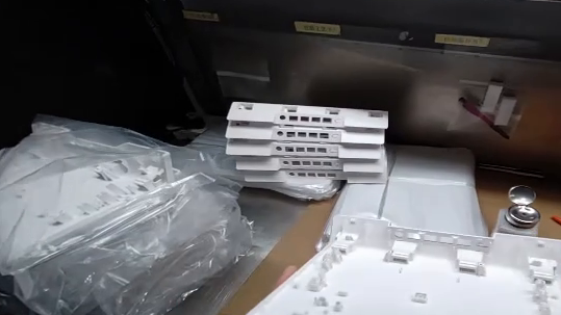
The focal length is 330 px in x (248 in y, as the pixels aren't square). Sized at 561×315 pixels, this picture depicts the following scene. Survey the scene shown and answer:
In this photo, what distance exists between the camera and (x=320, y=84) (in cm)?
65.2

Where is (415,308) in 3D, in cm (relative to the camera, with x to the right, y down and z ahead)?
(9.5, 14.8, 21.0)

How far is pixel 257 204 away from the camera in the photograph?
1.904ft

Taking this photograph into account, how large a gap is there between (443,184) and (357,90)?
0.946ft

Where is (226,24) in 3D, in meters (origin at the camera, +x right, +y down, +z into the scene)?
(-0.080, -0.309, 0.682)

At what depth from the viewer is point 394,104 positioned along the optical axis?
599 mm

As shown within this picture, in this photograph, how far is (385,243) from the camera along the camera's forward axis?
0.307 metres

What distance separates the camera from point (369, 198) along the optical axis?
0.478 metres

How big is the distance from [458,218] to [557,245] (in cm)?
19.1

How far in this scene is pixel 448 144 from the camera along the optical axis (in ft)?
1.820

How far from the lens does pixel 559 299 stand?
18.5 cm

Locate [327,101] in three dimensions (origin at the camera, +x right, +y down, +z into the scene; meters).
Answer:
(0.093, -0.144, 0.652)

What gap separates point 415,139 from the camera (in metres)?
0.585

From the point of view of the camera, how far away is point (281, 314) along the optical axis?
232 millimetres
